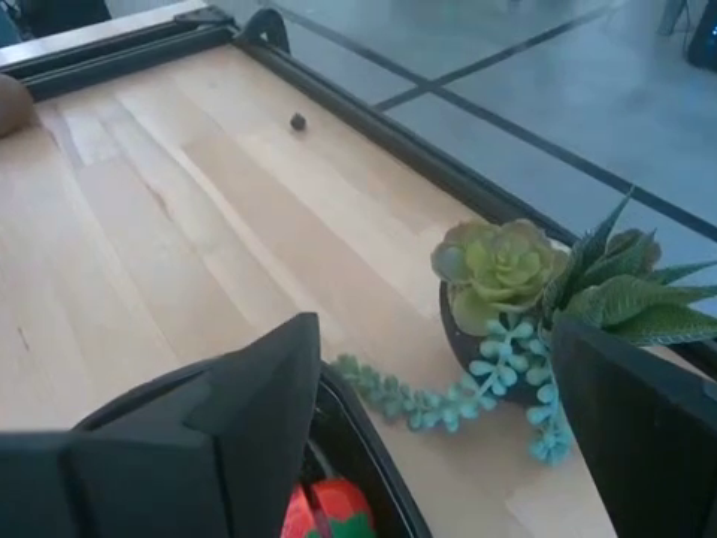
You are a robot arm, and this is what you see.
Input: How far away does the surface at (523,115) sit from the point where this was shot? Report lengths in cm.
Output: 199.8cm.
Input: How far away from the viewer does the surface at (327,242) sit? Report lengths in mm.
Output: 374mm.
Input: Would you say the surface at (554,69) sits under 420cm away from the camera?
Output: Yes.
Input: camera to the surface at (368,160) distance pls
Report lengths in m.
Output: 0.442m.
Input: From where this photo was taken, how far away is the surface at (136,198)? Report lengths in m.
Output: 0.430m.
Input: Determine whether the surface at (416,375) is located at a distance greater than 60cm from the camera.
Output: No.
